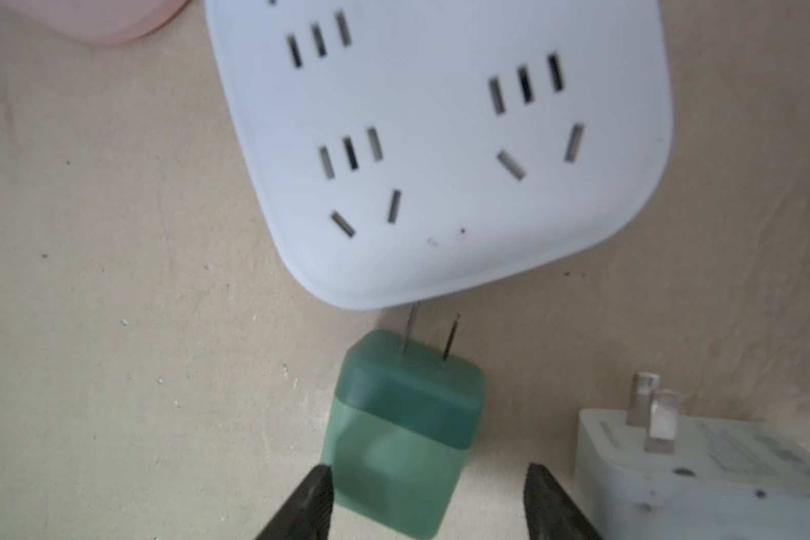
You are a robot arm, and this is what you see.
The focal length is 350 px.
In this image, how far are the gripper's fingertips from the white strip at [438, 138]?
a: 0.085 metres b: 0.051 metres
a
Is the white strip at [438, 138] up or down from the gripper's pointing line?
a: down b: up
b
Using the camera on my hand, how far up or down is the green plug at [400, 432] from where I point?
0.014 metres up
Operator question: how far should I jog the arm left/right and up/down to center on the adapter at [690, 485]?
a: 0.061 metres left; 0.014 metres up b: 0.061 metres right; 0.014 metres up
b
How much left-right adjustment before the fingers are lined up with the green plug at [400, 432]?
0.007 metres left
